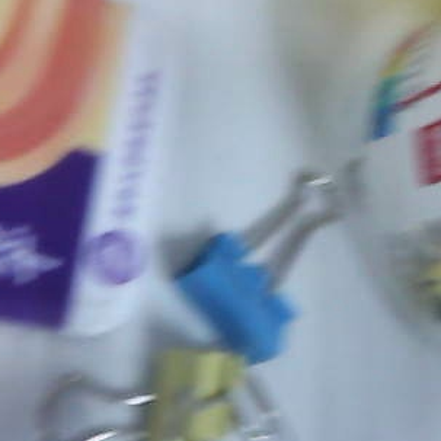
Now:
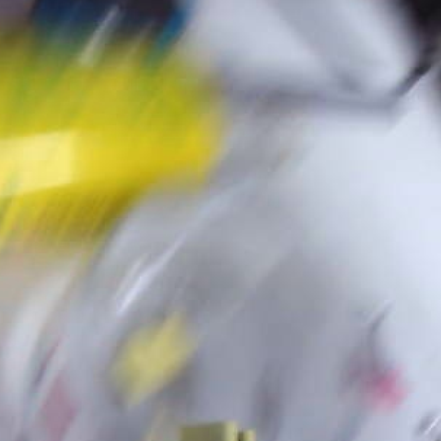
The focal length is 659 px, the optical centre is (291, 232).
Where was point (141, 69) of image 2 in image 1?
out of view
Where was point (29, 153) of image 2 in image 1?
out of view
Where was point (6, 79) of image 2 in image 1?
out of view
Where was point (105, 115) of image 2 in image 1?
out of view
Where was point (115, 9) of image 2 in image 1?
out of view
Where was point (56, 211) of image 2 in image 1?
out of view
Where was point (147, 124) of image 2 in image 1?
out of view
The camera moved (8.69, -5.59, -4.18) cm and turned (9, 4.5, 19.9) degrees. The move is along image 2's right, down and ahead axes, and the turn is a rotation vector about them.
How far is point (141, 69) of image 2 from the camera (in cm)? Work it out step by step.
In image 1: out of view, so can't triangulate
Depth ~ 23.9 cm
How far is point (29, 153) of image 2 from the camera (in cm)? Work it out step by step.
In image 1: out of view, so can't triangulate
Depth ~ 20.0 cm
